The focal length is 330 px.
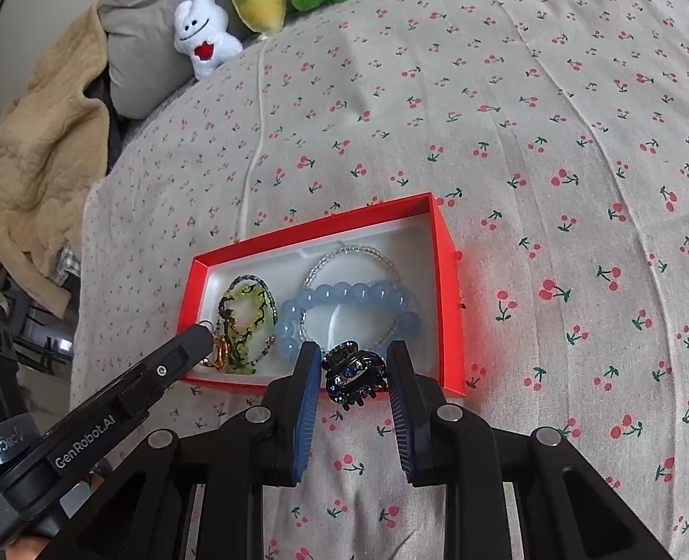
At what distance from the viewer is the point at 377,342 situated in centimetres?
15.7

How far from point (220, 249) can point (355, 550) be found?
0.700 feet

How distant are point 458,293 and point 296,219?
0.147 m

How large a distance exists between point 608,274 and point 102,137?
1029 millimetres

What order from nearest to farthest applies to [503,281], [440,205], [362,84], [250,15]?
1. [503,281]
2. [440,205]
3. [362,84]
4. [250,15]

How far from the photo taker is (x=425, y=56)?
0.257m

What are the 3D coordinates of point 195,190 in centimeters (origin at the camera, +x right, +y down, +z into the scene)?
(-18.3, -10.7, 36.2)

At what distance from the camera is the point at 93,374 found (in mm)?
374

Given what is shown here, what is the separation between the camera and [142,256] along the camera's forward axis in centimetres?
38.3

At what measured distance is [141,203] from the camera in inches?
17.97

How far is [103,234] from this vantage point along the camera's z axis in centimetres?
55.3

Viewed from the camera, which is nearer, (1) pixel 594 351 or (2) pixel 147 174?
(1) pixel 594 351

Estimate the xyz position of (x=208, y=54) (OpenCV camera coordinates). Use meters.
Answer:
(-0.261, -0.417, 0.469)

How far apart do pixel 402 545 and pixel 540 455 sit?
12.9cm

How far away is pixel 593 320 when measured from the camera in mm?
132

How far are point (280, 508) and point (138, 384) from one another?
12.7 centimetres

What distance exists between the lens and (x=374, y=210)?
167 mm

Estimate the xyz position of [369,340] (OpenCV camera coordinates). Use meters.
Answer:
(0.012, 0.030, 0.161)

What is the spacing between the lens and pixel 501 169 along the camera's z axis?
0.617 ft

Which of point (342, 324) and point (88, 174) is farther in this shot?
point (88, 174)

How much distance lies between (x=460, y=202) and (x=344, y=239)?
0.260 ft

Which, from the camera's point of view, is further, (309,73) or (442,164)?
(309,73)

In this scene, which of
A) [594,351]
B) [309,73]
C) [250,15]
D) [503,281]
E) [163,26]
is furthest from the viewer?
[163,26]
